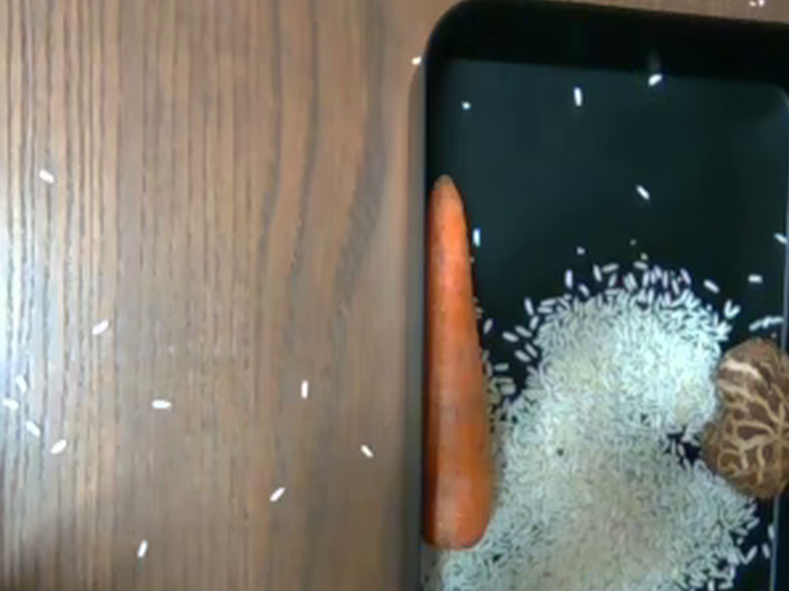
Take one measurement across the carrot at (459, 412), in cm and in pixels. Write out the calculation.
Physical span ≈ 12.6 cm
Opposite edges: (458, 547), (462, 202)
Span in the image = √((462 - 458)² + (547 - 202)²) = 345 px
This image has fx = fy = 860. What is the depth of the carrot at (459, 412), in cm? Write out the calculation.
Depth = focal length × physical span / span in the image = 860 × 12.6 / 345 = 31.4 cm
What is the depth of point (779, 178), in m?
0.355
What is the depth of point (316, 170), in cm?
31.8
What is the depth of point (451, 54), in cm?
31.9
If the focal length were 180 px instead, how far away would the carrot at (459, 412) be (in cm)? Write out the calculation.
Depth = focal length × physical span / span in the image = 180 × 12.6 / 345 = 6.6 cm
